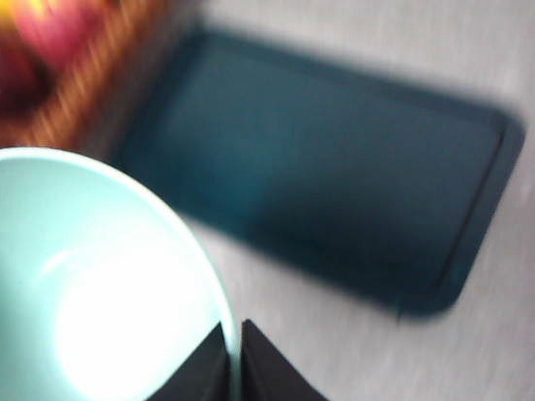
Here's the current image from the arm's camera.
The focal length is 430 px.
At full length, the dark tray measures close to 10 inches.
